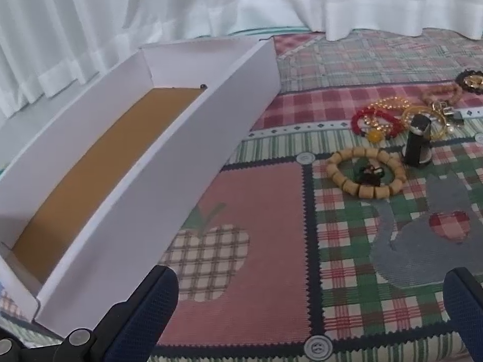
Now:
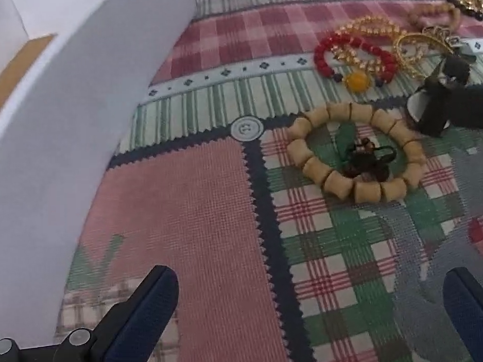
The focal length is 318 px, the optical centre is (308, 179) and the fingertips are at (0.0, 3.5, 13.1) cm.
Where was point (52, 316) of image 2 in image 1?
[168, 241]
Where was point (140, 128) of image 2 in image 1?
[243, 152]
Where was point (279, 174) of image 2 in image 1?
[319, 181]
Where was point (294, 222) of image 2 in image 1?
[323, 204]
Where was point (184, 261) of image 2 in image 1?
[258, 218]
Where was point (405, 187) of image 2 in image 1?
[389, 190]
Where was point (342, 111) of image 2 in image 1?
[360, 151]
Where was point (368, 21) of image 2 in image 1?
[390, 100]
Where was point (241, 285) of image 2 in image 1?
[288, 231]
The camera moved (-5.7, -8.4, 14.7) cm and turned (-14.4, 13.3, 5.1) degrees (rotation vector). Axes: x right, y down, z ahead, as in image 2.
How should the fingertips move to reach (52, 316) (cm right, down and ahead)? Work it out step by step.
Same point in image 1: (168, 241)
Lens distortion: too large to triangulate
Depth ~ 14.1 cm
Right of the camera ~ -16.6 cm
Down from the camera ~ 8.9 cm
From the fingertips = (right, down, depth) - fingertips = (-16.6, 8.9, 14.1) - (0.0, 3.5, 13.1) = (-16.6, 5.4, 1.0) cm
Between the fingers? no
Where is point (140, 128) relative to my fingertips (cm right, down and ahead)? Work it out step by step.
Same point in image 1: (243, 152)
Lens distortion: too large to triangulate
Depth ~ 22.1 cm
Right of the camera ~ -13.1 cm
Down from the camera ~ -4.0 cm
From the fingertips = (right, down, depth) - fingertips = (-13.1, -4.0, 22.1) - (0.0, 3.5, 13.1) = (-13.1, -7.5, 9.0) cm
Between the fingers? no
